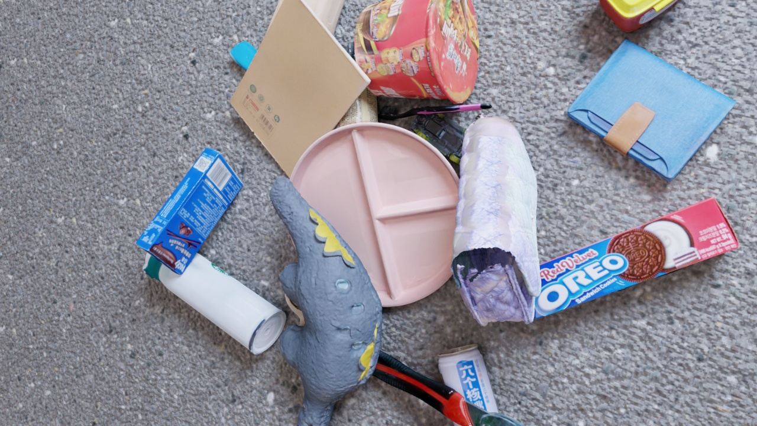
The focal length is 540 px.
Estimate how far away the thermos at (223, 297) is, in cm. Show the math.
Edge pixels: (146, 253), (271, 346)
Real span across the view ≈ 21.7 cm
Span in the image = √((271 − 146)² + (346 − 253)²) = 156 px
Depth = focal length × real span ÷ span in the image = 540 × 21.7 ÷ 156 = 75.1 cm
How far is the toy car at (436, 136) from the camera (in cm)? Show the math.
Edge pixels: (415, 119), (461, 155)
Real span across the view ≈ 7.1 cm
Span in the image = √((461 − 415)² + (155 − 119)²) = 58 px
Depth = focal length × real span ÷ span in the image = 540 × 7.1 ÷ 58 = 66.1 cm
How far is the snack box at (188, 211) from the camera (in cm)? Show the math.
Edge pixels: (227, 162), (156, 259)
Real span across the view ≈ 16.2 cm
Span in the image = √((227 − 156)² + (259 − 162)²) = 120 px
Depth = focal length × real span ÷ span in the image = 540 × 16.2 ÷ 120 = 72.9 cm
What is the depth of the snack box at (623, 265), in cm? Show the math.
Edge pixels: (535, 298), (732, 228)
Real span across the view ≈ 21.9 cm
Span in the image = √((732 − 535)² + (298 − 228)²) = 209 px
Depth = focal length × real span ÷ span in the image = 540 × 21.9 ÷ 209 = 56.6 cm
